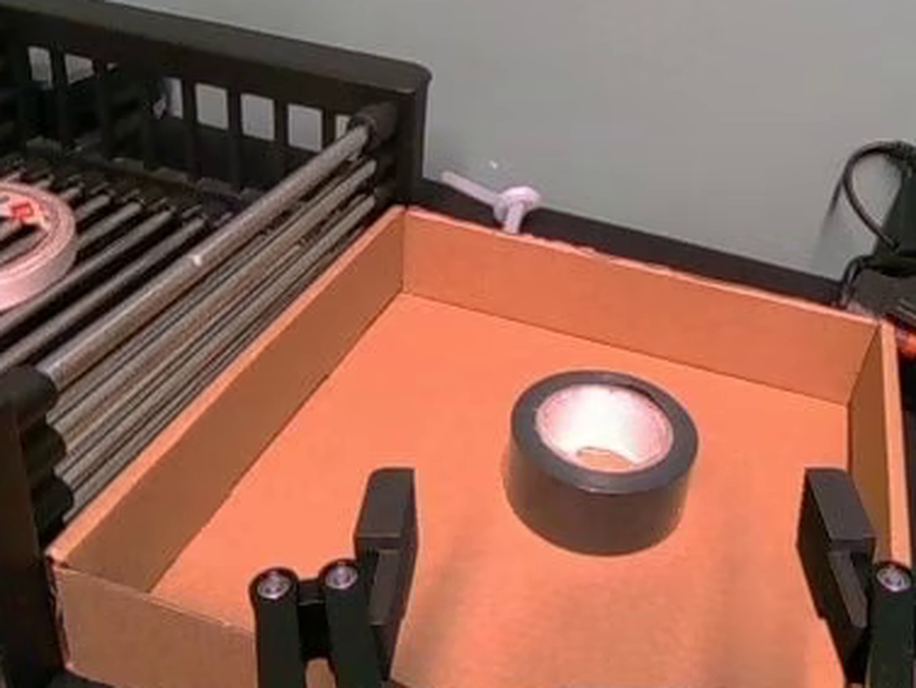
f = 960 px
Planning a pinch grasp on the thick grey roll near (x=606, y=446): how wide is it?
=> Close to 55 mm.
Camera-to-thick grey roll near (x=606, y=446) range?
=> Close to 327 mm.
